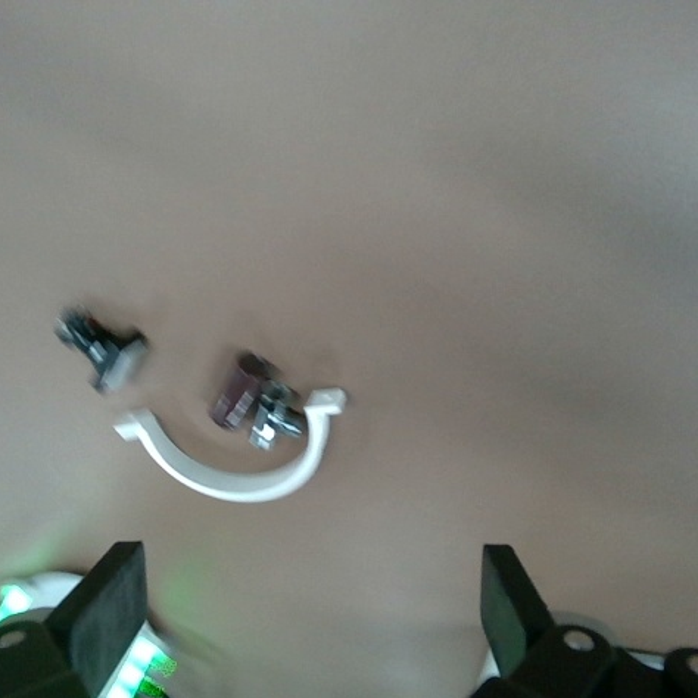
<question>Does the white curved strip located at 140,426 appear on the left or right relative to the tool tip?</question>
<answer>Left.</answer>
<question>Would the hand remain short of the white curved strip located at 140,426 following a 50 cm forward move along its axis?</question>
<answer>No</answer>
